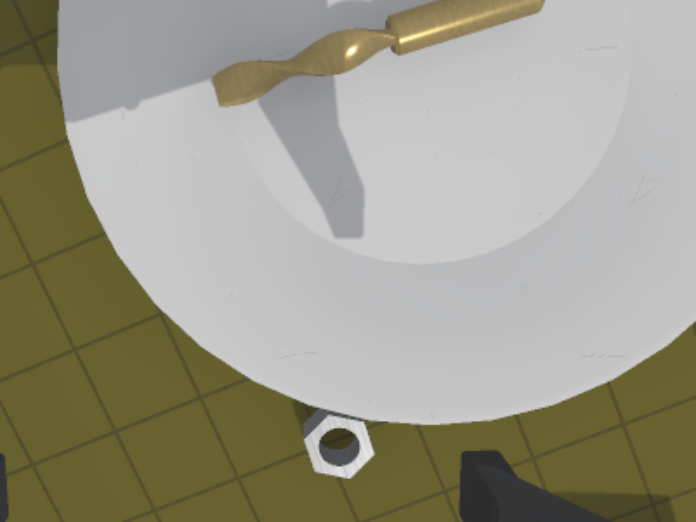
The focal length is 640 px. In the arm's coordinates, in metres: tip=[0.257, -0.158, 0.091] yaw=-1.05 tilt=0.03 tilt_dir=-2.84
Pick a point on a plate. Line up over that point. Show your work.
Plate: pixel (446, 158)
Where the gripper would land: (247, 366)
Gap right in the picture ~ 0.061 m
Gap up in the picture ~ 0.066 m
Picture right, in the arm's axes = (cos(yaw), sin(yaw)) = (cos(-1.05), sin(-1.05)) = (0.498, -0.867)
Picture up, in the arm's axes = (-sin(yaw), cos(yaw)) = (0.867, 0.498)
Move = gap right * picture right + gap up * picture up = 0.061 * (0.498, -0.867) + 0.066 * (0.867, 0.498) = (0.088, -0.020) m
New position = tip + move = (0.257, -0.158) + (0.088, -0.020) = (0.345, -0.178) m
Distance to move = sqrt(0.088**2 + (-0.020)**2) = 0.090 m
Already lined up (within 0.02 m)? 0.090 >= 0.02, so no
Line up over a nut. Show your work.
Nut: pixel (337, 456)
Where the gripper would land: (247, 366)
Gap right in the picture ~ 0.028 m
Gap up in the picture ~ -0.029 m
Picture right, in the arm's axes = (cos(yaw), sin(yaw)) = (cos(-1.05), sin(-1.05)) = (0.498, -0.867)
Picture up, in the arm's axes = (-sin(yaw), cos(yaw)) = (0.867, 0.498)
Move = gap right * picture right + gap up * picture up = 0.028 * (0.498, -0.867) + (-0.029) * (0.867, 0.498) = (-0.011, -0.039) m
New position = tip + move = (0.257, -0.158) + (-0.011, -0.039) = (0.246, -0.197) m
Distance to move = sqrt((-0.011)**2 + (-0.039)**2) = 0.041 m
Already lined up (within 0.02 m)? 0.041 >= 0.02, so no
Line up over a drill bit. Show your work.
Drill bit: pixel (396, 35)
Where the gripper would land: (247, 366)
Gap right in the picture ~ 0.042 m
Gap up in the picture ~ 0.099 m
Picture right, in the arm's axes = (cos(yaw), sin(yaw)) = (cos(-1.05), sin(-1.05)) = (0.498, -0.867)
Picture up, in the arm's axes = (-sin(yaw), cos(yaw)) = (0.867, 0.498)
Move = gap right * picture right + gap up * picture up = 0.042 * (0.498, -0.867) + 0.099 * (0.867, 0.498) = (0.107, 0.013) m
New position = tip + move = (0.257, -0.158) + (0.107, 0.013) = (0.364, -0.145) m
Distance to move = sqrt(0.107**2 + 0.013**2) = 0.108 m
Already lined up (within 0.02 m)? 0.108 >= 0.02, so no
